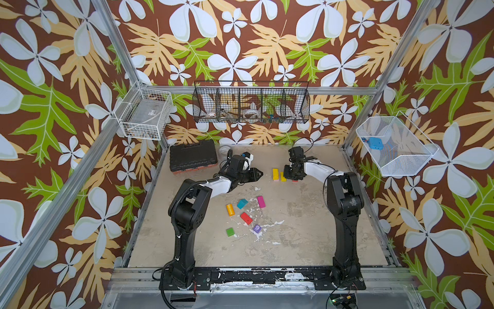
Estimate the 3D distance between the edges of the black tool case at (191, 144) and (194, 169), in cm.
18.0
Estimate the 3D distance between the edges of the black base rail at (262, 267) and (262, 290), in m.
0.078
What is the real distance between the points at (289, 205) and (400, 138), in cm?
56.8
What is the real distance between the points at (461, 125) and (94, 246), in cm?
127.6
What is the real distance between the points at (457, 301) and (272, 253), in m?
0.593
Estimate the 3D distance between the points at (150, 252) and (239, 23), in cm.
102.6
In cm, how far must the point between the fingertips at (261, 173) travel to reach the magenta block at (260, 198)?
13.2
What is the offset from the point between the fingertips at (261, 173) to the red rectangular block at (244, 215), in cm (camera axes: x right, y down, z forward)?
-8.9, 20.8, -4.5
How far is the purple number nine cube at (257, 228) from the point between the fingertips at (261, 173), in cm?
27.2
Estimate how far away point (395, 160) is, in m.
0.687
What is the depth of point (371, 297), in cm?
72.4
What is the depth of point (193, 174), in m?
1.084
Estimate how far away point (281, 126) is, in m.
1.156
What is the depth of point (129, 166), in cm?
89.1
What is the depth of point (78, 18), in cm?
61.5
